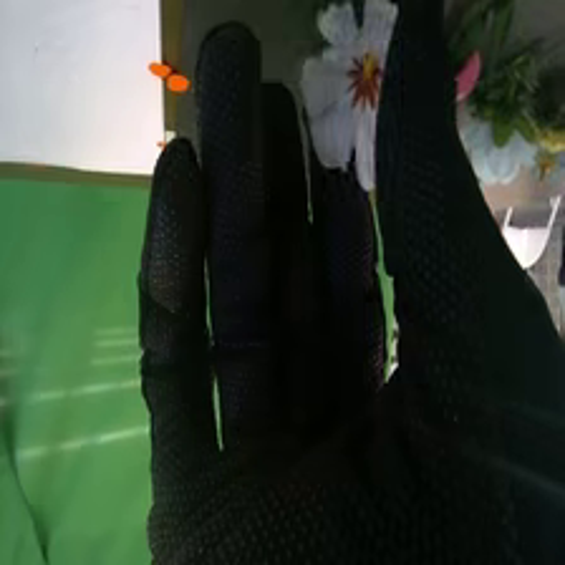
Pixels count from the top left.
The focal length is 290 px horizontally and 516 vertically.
[request] How far is the point at 528,97 from where the picture was taken in mm?
[reply] The distance from the camera to the point at 528,97 is 197 mm.
[request] camera to the point at 477,127 distance pls
Give it in mm.
[reply] In this image, the depth of the point at 477,127 is roughly 206 mm.
[request] From the camera's viewpoint, is the point at 119,112 closer in than the point at 155,39? (Y/N)
[reply] N
[request] What depth does the camera see the point at 39,54 at in mm?
[reply] The camera is separated from the point at 39,54 by 164 mm.
[request] How far into the scene is the point at 510,127, counting from the camera in mm?
[reply] The point at 510,127 appears at a camera distance of 197 mm.
[request] Find the depth of the point at 465,104. Give it in mm.
[reply] Looking through the camera, the point at 465,104 is about 209 mm away.
